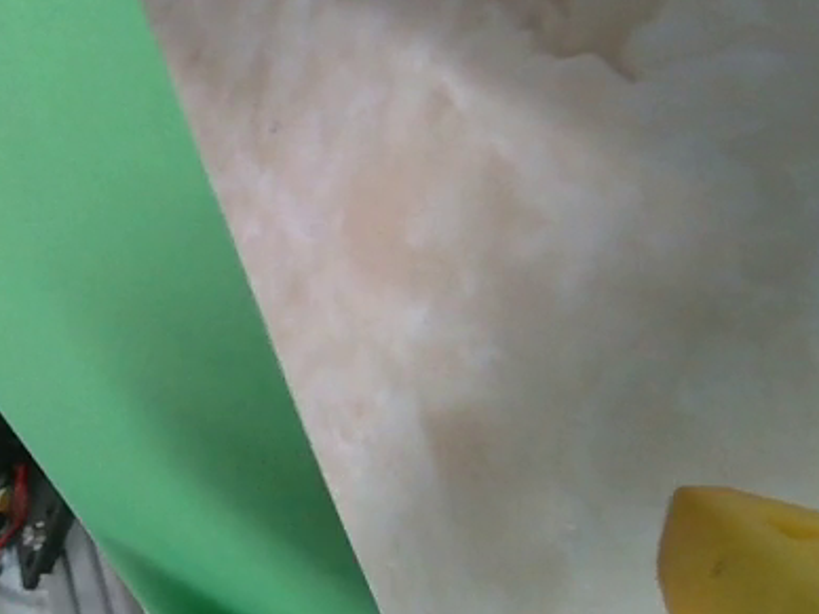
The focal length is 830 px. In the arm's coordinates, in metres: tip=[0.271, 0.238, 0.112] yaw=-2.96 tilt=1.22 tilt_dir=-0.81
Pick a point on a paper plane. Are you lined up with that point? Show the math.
Paper plane: at (93, 315)
Where the gripper would land if lowered straight down: (784, 559)
Gap right in the picture ≈ -0.003 m
Gap up in the picture ≈ 0.021 m
Picture right, in the arm's axes = (cos(yaw), sin(yaw)) = (cos(-2.96), sin(-2.96)) = (-0.984, -0.181)
Picture up, in the arm's axes = (-sin(yaw), cos(yaw)) = (0.181, -0.984)
Move = gap right · picture right + gap up · picture up = -0.003 · (-0.984, -0.181) + 0.021 · (0.181, -0.984) = (0.007, -0.020) m
Goal = tip + move = (0.271, 0.238) + (0.007, -0.020) = (0.278, 0.218) m
Distance to move = √(0.007² + (-0.020)²) = 0.021 m
Lined up (within 0.02 m)? 0.021 ≥ 0.02, so no
